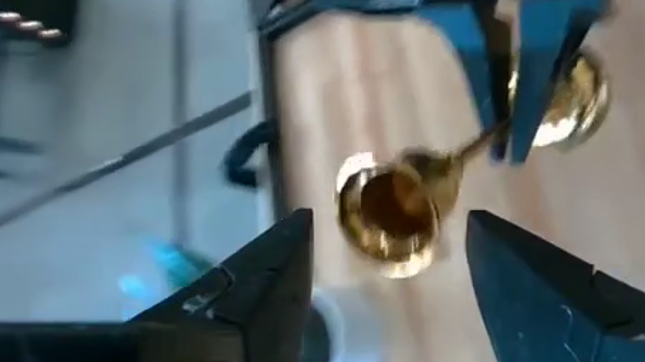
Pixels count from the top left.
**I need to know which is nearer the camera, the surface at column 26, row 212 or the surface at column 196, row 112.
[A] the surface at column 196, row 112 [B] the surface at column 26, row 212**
A

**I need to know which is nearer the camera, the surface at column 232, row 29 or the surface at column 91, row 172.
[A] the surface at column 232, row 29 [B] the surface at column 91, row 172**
A

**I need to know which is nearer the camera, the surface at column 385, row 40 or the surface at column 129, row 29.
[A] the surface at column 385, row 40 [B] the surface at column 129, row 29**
A

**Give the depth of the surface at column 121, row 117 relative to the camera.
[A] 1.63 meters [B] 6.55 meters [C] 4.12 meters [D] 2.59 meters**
D

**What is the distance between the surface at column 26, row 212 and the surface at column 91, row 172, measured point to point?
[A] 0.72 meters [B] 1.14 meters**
A

